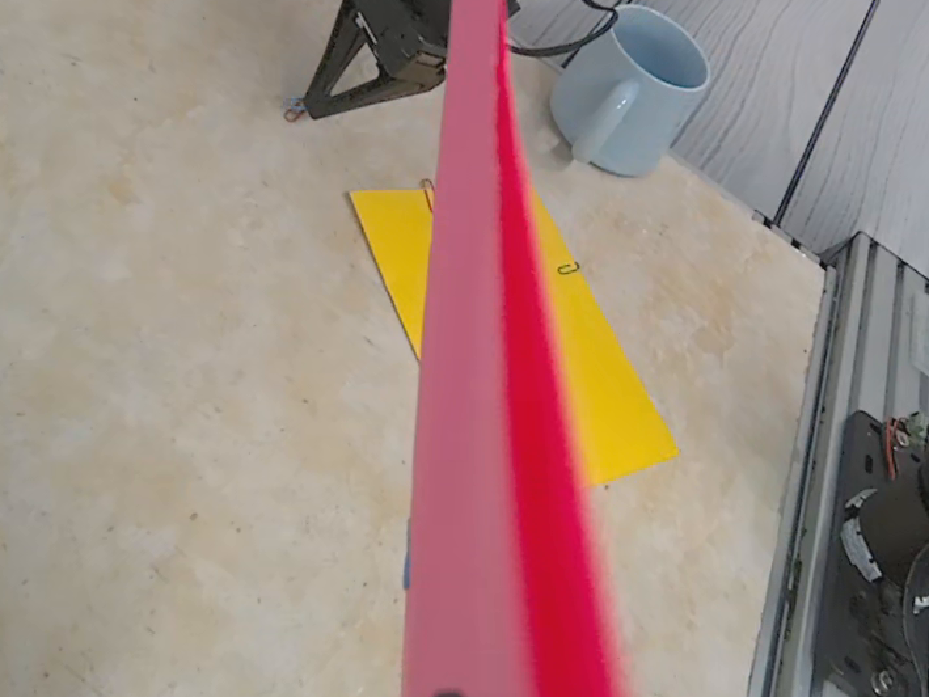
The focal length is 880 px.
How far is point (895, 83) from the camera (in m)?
0.746
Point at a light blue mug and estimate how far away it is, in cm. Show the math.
Pixel: (632, 89)
Edges: (579, 162), (675, 21)
Size in pixels = √((675 − 579)² + (162 − 21)²) = 171 px
Physical size ≈ 13.0 cm
Depth = focal length × physical size / size in pixels = 880 × 13.0 / 171 = 66.9 cm
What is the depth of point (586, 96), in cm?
65.3
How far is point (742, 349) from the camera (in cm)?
62.5
